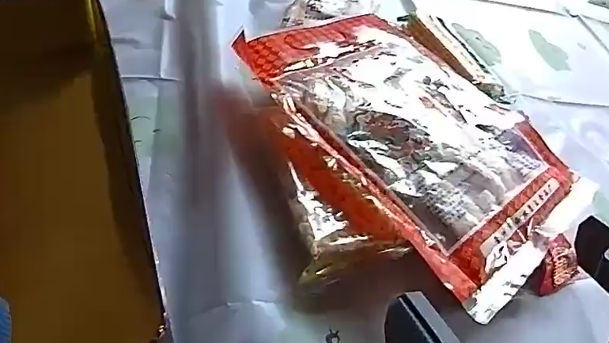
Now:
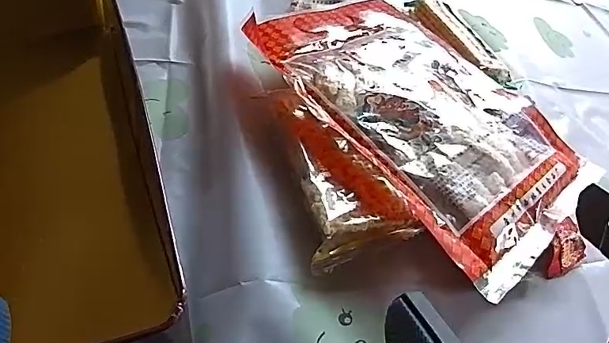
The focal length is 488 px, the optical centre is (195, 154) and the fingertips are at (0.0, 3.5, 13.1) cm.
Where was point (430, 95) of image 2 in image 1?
[421, 112]
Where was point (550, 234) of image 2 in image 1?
[542, 252]
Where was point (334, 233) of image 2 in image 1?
[321, 253]
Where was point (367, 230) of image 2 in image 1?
[355, 250]
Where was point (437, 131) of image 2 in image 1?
[427, 148]
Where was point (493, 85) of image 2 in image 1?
[485, 101]
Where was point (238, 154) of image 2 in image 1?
[227, 172]
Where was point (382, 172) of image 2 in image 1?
[371, 191]
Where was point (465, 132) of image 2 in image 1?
[456, 149]
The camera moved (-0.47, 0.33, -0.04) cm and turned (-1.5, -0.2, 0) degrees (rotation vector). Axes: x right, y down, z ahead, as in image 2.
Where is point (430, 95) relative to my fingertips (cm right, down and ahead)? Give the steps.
Same point in image 1: (421, 112)
Lens distortion: too large to triangulate
Depth by eye ≈ 24.1 cm
Right of the camera ≈ 12.8 cm
Down from the camera ≈ -3.2 cm
Offset = (right, down, depth) − fingertips = (12.8, -3.2, 24.1) − (0.0, 3.5, 13.1) = (12.8, -6.7, 11.0) cm
Between the fingers? no
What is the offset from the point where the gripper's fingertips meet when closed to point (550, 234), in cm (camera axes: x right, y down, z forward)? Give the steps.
Same point in image 1: (542, 252)
Lens distortion: too large to triangulate
Depth by eye ≈ 18.9 cm
Right of the camera ≈ 17.4 cm
Down from the camera ≈ 3.9 cm
Offset = (right, down, depth) − fingertips = (17.4, 3.9, 18.9) − (0.0, 3.5, 13.1) = (17.4, 0.4, 5.8) cm
Between the fingers? no
